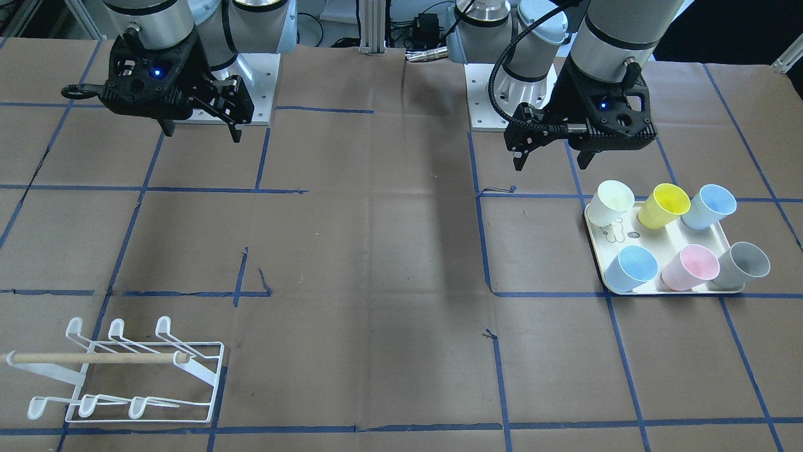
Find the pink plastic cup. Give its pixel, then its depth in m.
(695, 265), 0.874 m
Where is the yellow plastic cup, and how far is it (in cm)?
(665, 202), 93.3 cm
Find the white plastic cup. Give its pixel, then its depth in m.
(611, 199), 0.943 m
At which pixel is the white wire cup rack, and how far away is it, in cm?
(163, 393), 74.8 cm
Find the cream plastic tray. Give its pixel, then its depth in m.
(663, 241), 0.942 m
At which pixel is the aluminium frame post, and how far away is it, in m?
(372, 12), 1.090 m
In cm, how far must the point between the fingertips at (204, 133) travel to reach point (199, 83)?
11.0
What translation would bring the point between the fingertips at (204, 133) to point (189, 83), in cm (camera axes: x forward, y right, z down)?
-11.7, 3.7, -3.1
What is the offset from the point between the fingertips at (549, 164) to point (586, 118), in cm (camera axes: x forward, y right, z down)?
-12.3, 0.1, -3.3
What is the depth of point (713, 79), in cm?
121.6
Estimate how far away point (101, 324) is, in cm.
79.4
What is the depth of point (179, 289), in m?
0.84
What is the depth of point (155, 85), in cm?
43.8
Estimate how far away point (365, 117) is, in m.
1.09
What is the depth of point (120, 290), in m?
0.83
